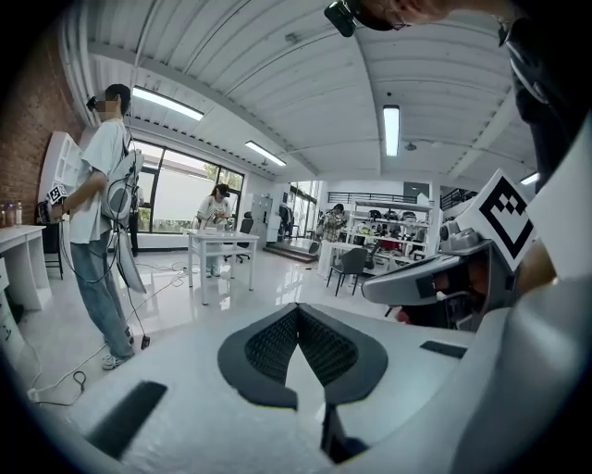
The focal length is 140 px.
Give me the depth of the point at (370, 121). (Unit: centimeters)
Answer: 174.1 centimeters.
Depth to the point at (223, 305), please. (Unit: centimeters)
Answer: 142.0 centimeters.
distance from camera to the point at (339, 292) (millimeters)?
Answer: 2236 millimeters.
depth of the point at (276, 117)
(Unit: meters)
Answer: 2.047 meters.
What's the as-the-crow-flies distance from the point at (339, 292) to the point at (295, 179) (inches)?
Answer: 156.4 inches.
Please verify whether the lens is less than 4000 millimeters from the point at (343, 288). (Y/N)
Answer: Y.
